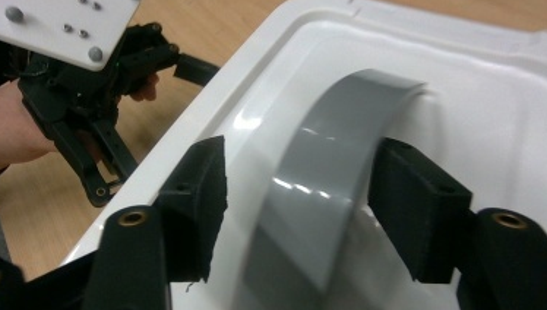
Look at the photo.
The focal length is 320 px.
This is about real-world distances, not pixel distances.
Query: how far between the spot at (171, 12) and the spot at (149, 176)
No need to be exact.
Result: 37 cm
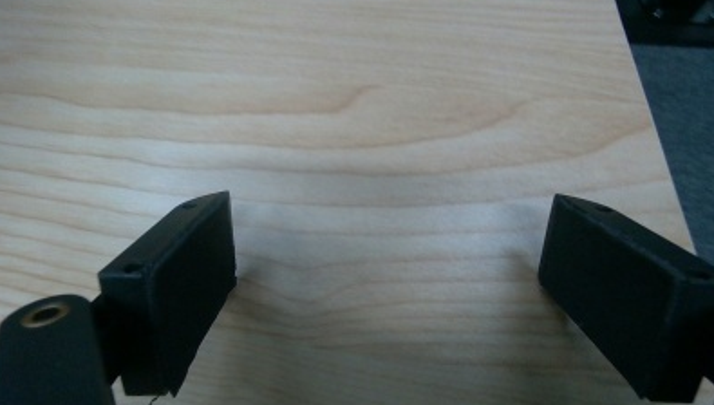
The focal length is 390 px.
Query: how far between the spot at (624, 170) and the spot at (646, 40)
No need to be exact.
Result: 122 cm
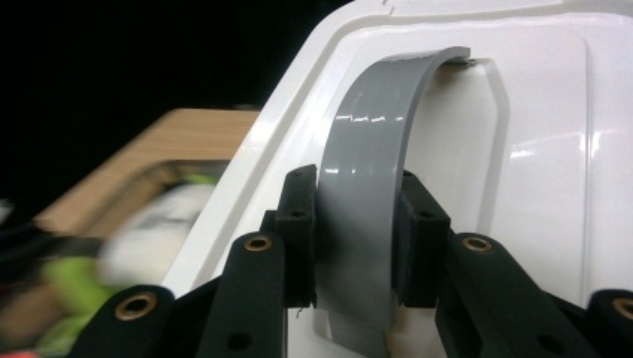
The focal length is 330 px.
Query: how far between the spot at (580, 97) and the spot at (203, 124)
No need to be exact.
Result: 61 cm
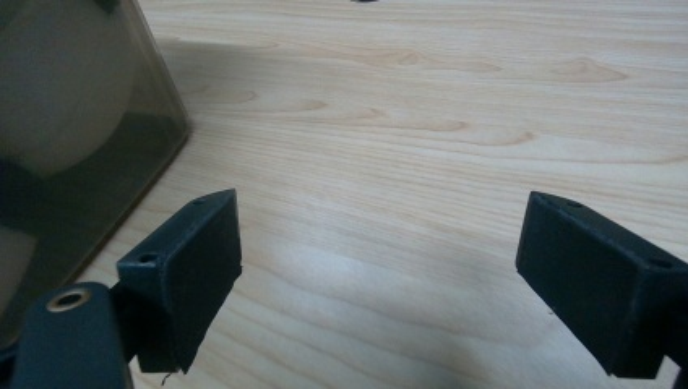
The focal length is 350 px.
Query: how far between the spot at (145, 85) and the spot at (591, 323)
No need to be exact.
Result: 20 cm
